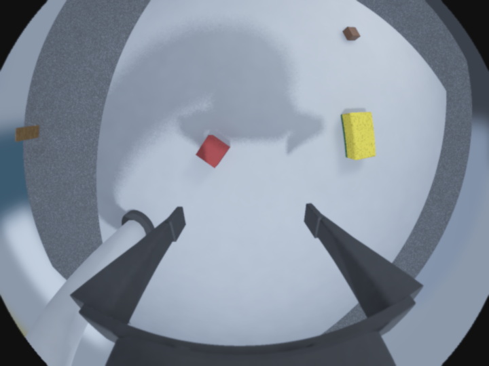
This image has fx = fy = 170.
The block located at [351, 33] closer than 23cm to the fingertips? Write 1 for yes and 0 for no.
0
The sponge located at [358, 135] closer than 10cm to the fingertips? Write 1 for yes and 0 for no.
0
The block located at [212, 150] closer than 20cm to the fingertips? Write 1 for yes and 0 for no.
1
The spot at pixel [394, 93] closer than 20cm to the fingertips? Write 1 for yes and 0 for no.
0
The spot at pixel [333, 51] closer than 81cm to the fingertips? Write 1 for yes and 0 for no.
1
The spot at pixel [327, 110] closer than 40cm to the fingertips? Write 1 for yes and 0 for no.
1
